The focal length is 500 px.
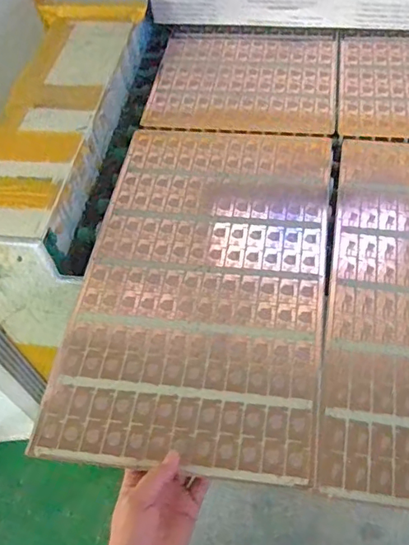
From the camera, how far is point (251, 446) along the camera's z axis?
50.7 centimetres

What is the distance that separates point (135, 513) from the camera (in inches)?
18.07

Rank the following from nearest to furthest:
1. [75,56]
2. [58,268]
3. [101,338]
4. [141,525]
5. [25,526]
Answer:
[141,525]
[101,338]
[58,268]
[75,56]
[25,526]

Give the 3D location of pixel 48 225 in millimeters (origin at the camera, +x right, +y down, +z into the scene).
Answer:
(-196, -57, 660)

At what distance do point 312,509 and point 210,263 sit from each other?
552mm

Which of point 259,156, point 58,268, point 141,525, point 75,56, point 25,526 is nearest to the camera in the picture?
point 141,525

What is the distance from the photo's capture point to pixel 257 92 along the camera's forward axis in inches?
34.79

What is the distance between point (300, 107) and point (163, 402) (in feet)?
1.80

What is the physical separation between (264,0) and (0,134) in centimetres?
54.0

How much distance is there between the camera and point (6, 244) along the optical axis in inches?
25.28

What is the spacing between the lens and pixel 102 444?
52.4cm

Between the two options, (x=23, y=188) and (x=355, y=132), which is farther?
(x=355, y=132)

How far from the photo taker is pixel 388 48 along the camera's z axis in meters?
0.93

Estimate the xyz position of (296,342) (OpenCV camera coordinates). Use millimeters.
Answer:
(107, 82, 578)

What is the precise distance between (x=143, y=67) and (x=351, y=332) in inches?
27.19

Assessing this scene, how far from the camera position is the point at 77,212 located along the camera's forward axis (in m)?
0.75

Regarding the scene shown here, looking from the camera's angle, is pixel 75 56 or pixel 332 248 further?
pixel 75 56

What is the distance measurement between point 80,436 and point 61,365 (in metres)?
0.09

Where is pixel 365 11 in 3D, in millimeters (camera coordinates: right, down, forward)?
(287, -459, 933)

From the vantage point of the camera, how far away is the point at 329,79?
889mm

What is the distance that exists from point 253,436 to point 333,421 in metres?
0.09

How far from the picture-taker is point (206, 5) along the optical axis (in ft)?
3.24

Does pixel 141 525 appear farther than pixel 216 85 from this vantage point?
No
